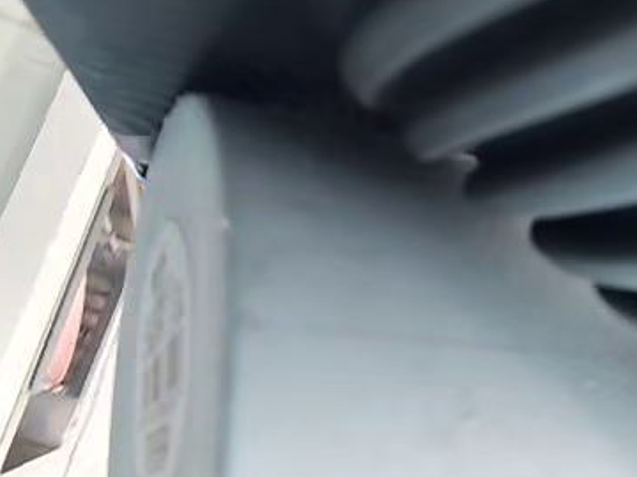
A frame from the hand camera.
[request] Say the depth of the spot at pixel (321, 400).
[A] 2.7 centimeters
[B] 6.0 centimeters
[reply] B
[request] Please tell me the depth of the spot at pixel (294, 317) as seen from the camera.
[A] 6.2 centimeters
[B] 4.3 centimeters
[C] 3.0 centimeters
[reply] A
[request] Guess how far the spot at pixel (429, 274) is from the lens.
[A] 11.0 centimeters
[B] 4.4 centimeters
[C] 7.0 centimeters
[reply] C
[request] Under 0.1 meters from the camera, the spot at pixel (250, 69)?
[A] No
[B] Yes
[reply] B
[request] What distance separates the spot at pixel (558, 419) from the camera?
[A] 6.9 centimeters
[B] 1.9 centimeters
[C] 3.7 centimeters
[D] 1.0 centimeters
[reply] A
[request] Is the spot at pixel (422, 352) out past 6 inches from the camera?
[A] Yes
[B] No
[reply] B
